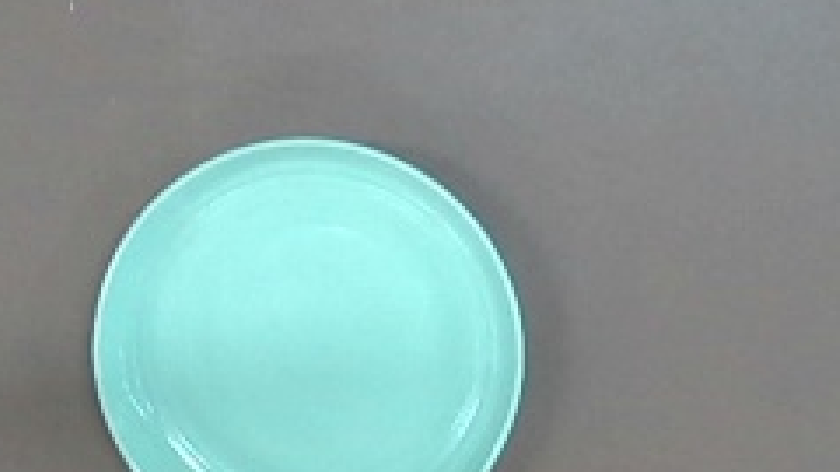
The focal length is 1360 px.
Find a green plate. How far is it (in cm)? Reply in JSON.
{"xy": [306, 347], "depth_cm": 64.5}
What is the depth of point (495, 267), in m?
0.619
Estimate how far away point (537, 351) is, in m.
0.643
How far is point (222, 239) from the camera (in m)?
0.636
